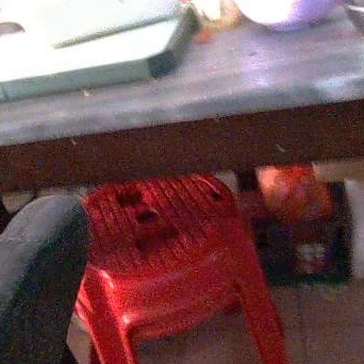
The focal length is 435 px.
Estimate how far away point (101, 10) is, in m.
0.513
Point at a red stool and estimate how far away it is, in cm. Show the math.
Pixel: (178, 249)
Opposite edges: (88, 336), (268, 292)
Apparent span = √((268 − 88)² + (336 − 292)²) = 185 px
Physical span ≈ 29.2 cm
Distance from the camera = focal length × physical span ÷ apparent span = 435 × 29.2 ÷ 185 = 68.7 cm
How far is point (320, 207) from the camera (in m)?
1.045
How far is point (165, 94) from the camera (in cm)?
38.9
